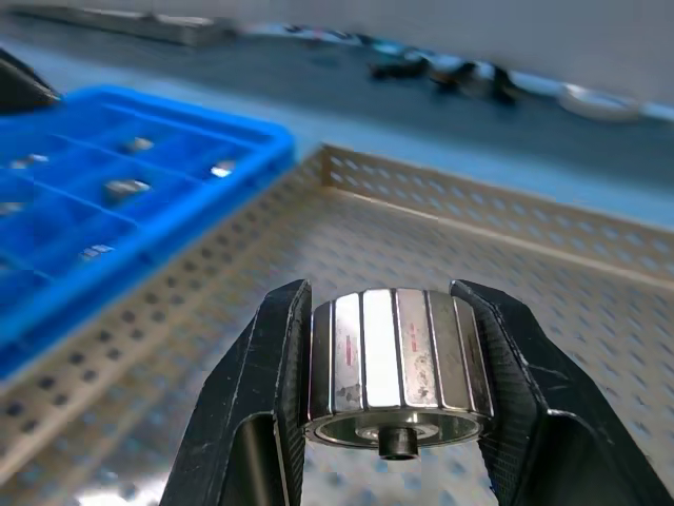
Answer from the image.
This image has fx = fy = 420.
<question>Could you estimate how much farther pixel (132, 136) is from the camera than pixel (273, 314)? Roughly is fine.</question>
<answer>30 centimetres</answer>
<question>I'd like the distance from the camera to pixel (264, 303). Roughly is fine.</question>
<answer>8 centimetres</answer>
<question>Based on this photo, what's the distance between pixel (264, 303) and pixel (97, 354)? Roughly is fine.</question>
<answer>16 centimetres</answer>
